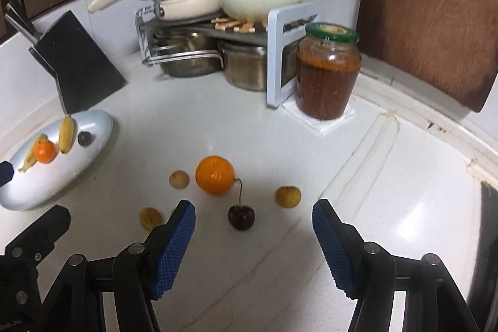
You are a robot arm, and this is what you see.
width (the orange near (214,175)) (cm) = 5
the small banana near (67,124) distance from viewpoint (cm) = 33
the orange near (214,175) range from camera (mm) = 246
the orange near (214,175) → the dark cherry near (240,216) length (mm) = 56
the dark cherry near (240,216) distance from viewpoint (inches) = 9
